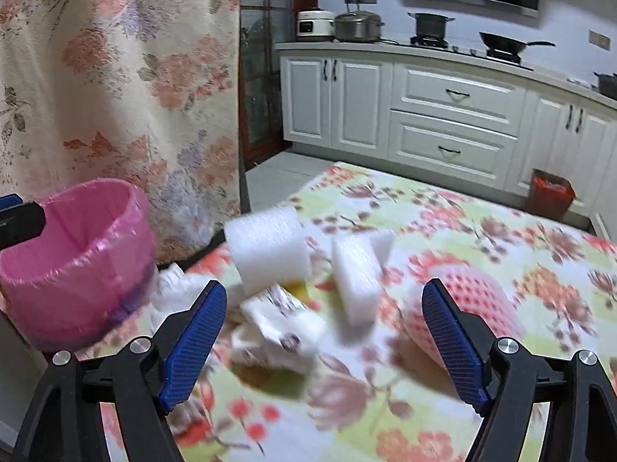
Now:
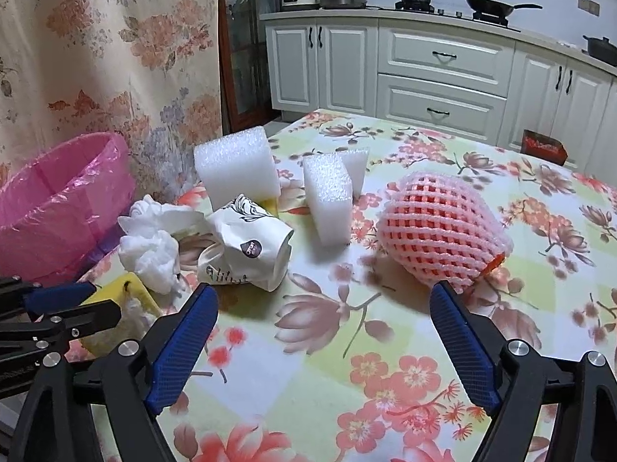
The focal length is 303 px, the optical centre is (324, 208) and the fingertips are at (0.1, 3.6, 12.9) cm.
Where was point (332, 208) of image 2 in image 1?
[363, 298]
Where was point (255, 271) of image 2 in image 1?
[292, 361]
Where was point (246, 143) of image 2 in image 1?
[279, 228]
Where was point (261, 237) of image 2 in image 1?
[299, 333]
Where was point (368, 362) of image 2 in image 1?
[391, 437]
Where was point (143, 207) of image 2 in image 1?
[173, 281]
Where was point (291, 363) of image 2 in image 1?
[322, 438]
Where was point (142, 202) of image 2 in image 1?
[170, 274]
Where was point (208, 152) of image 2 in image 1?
[240, 233]
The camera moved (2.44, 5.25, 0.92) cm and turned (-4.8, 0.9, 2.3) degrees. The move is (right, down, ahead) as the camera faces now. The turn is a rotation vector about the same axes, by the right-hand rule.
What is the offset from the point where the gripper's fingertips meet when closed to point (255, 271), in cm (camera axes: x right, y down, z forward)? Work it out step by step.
In image 1: (292, 361)
Lens distortion: too large to triangulate
Depth ≈ 19.6 cm
Right of the camera ≈ -4.6 cm
Down from the camera ≈ 4.2 cm
From the fingertips = (right, down, depth) - fingertips = (-4.6, 4.2, 19.6) - (0.1, 3.6, 12.9) = (-4.7, 0.6, 6.7) cm
Between the fingers? no
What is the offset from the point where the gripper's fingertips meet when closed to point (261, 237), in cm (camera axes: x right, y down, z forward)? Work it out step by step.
In image 1: (299, 333)
Lens distortion: too large to triangulate
Depth ≈ 20.0 cm
Right of the camera ≈ -4.3 cm
Down from the camera ≈ 2.0 cm
From the fingertips = (right, down, depth) - fingertips = (-4.3, 2.0, 20.0) - (0.1, 3.6, 12.9) = (-4.4, -1.6, 7.1) cm
Between the fingers? no
